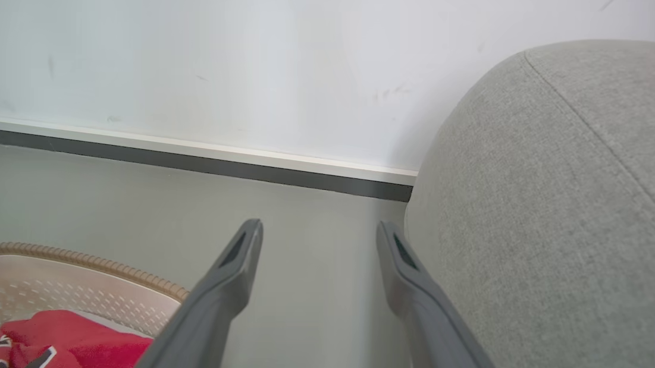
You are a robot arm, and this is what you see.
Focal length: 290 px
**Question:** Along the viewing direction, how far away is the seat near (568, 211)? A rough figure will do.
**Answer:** 13 centimetres

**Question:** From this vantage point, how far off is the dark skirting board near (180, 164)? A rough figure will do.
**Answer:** 57 centimetres

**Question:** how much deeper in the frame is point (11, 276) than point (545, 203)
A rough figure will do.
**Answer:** 12 centimetres

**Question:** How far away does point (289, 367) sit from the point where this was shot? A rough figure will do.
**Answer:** 33 centimetres

